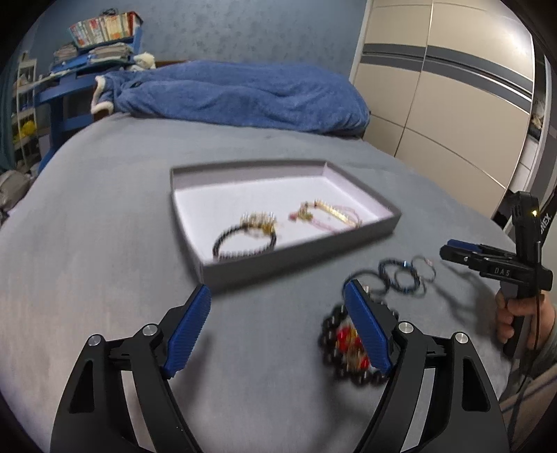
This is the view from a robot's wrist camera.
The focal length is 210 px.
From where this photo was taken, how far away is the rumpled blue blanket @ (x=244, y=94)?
approximately 0.83 m
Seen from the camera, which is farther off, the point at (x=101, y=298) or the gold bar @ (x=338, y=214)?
the gold bar @ (x=338, y=214)
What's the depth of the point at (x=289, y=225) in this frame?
approximately 0.26 m
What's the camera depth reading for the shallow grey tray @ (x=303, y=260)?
approximately 0.20 m
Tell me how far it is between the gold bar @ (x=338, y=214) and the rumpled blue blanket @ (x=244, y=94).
approximately 0.83 m
